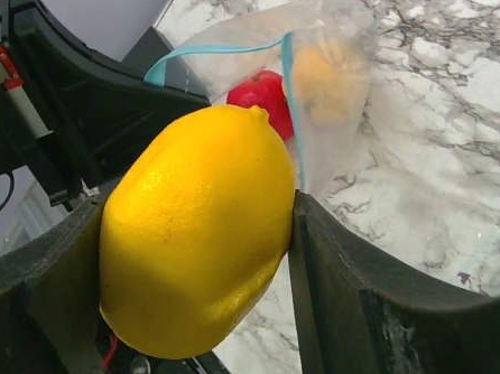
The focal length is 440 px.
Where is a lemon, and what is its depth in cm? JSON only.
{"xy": [196, 220], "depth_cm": 11.4}
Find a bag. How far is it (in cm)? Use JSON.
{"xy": [329, 104], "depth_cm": 38.4}
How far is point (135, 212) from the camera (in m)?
0.115
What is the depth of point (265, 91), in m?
0.418
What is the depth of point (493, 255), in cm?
33.6
